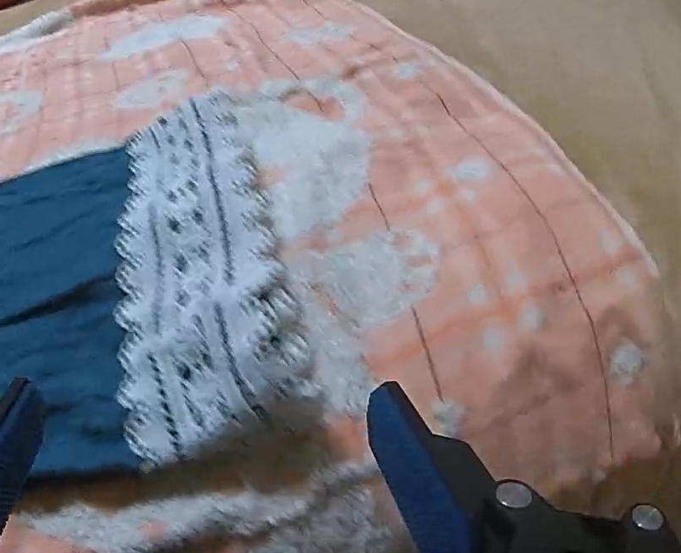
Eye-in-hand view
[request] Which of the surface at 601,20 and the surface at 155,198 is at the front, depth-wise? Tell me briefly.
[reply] the surface at 155,198
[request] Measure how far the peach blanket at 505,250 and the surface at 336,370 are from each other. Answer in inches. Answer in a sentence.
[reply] I get 4 in.
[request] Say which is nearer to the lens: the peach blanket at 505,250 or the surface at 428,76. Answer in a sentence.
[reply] The closer one is the peach blanket at 505,250.
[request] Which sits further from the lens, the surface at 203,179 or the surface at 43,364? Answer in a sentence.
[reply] The surface at 203,179 is the more distant one.
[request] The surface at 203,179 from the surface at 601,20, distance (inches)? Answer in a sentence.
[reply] I'd say 18 in.
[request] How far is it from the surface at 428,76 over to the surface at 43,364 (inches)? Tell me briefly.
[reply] Best guess: 12 in.
